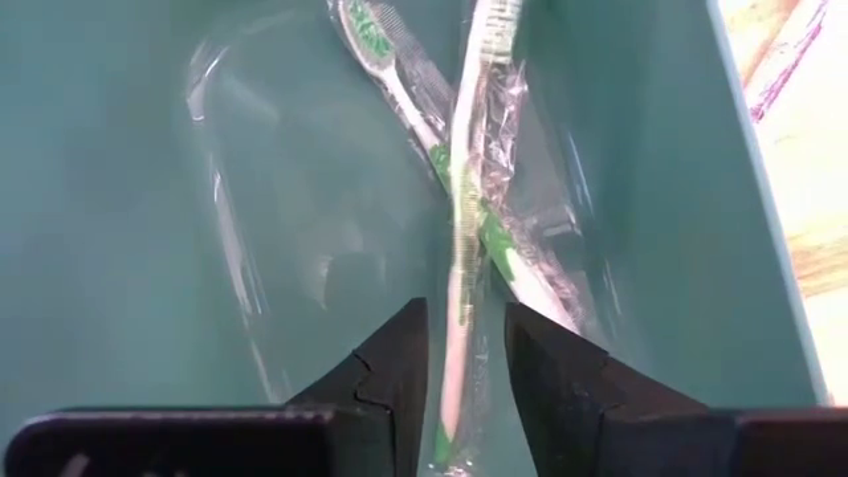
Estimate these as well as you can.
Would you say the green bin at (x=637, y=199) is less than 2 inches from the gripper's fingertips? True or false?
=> False.
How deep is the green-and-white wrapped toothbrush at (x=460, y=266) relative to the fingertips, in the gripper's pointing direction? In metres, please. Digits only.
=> 0.060
